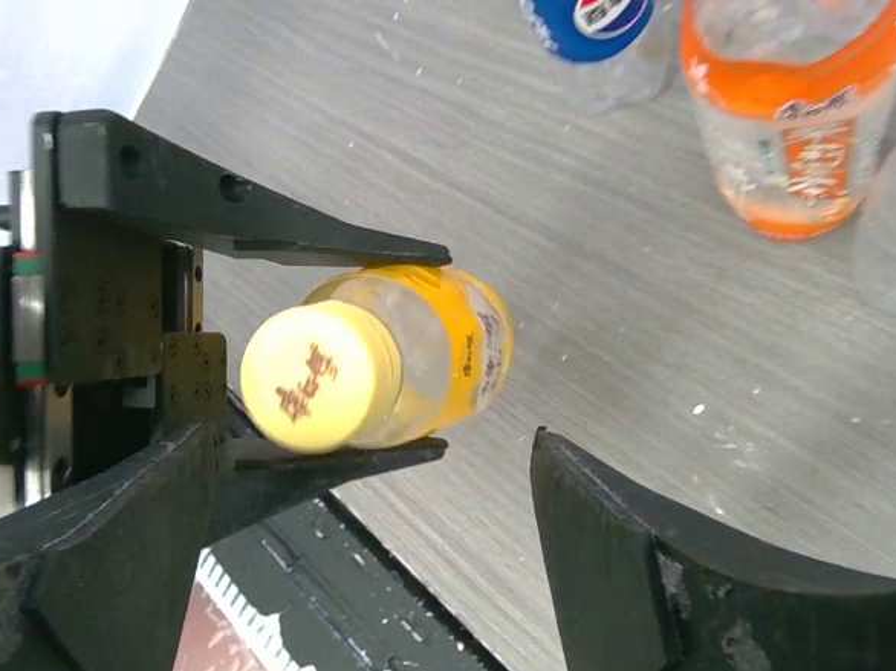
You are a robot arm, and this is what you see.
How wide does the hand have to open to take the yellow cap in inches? roughly 1.3 in
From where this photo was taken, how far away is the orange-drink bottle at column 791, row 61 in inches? roughly 7.7 in
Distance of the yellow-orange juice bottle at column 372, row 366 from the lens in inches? roughly 5.1 in
